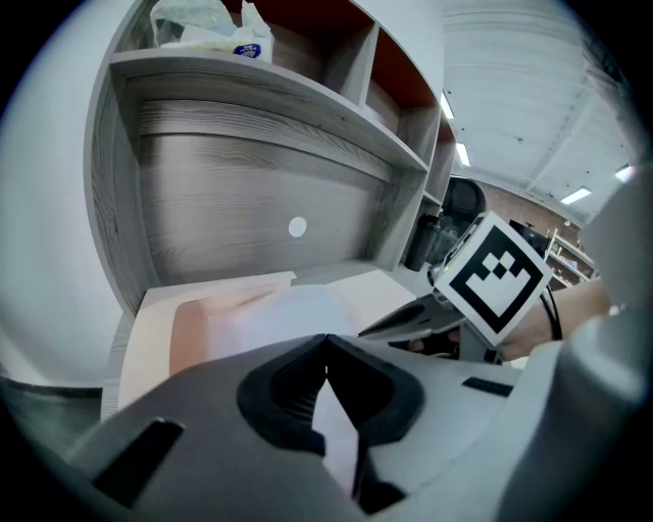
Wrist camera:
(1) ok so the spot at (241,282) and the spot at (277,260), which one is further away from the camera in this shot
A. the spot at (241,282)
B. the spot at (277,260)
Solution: B
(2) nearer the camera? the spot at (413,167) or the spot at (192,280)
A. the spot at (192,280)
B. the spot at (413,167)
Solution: A
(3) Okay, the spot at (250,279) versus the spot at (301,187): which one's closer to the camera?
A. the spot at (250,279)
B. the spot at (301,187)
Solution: A
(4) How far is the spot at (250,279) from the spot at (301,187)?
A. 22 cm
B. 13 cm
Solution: A
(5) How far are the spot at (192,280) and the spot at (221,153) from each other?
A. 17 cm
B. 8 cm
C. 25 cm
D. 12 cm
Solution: C
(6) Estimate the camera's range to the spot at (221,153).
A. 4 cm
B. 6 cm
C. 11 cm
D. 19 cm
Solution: D
